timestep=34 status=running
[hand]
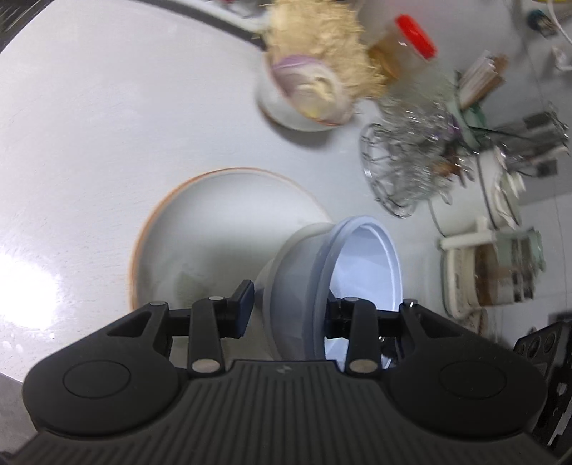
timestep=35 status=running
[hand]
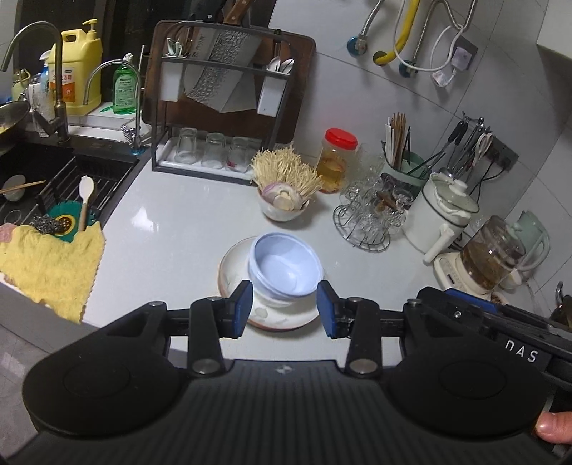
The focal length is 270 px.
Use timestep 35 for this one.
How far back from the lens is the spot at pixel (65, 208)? Approx. 530 mm
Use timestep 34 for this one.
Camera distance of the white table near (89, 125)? Approx. 176 mm
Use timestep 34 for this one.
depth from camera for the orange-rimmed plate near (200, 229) Approx. 207 mm
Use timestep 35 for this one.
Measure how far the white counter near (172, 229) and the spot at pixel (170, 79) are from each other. Approx. 322 mm
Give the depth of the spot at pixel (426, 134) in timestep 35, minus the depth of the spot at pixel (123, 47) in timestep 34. 538 mm
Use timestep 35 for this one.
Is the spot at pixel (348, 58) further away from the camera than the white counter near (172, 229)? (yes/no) Yes
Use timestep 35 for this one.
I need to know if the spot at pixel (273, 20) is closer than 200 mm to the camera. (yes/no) No
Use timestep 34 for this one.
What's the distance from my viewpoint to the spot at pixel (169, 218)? Approx. 177 mm
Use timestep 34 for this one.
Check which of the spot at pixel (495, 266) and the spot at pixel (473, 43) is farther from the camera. The spot at pixel (495, 266)
